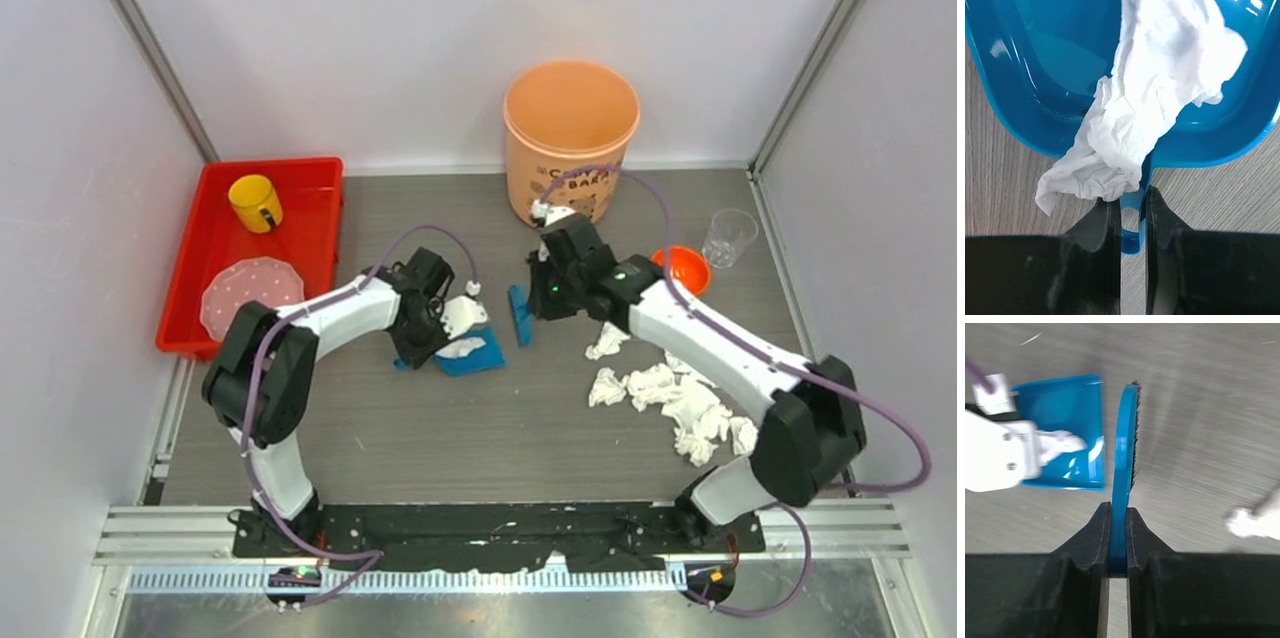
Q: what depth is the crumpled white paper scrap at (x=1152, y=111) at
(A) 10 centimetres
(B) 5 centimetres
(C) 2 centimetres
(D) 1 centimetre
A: A
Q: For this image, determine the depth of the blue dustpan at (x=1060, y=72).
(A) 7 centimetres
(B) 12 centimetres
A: B
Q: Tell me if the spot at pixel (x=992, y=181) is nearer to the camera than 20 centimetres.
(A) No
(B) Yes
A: B
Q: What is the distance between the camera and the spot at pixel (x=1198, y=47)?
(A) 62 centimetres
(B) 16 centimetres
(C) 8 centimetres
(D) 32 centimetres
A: C
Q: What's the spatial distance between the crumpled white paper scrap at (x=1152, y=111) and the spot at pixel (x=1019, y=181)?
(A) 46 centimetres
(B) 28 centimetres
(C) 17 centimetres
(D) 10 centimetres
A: D
